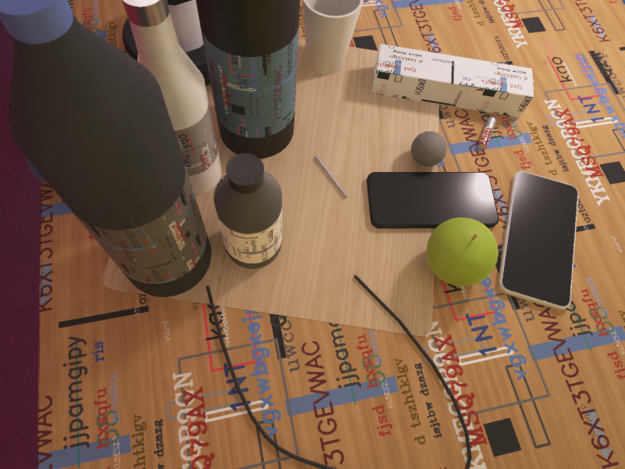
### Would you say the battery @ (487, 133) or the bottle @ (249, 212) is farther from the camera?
the battery

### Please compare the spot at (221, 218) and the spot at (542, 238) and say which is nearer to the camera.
the spot at (221, 218)

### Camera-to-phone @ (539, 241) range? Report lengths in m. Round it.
about 0.52 meters

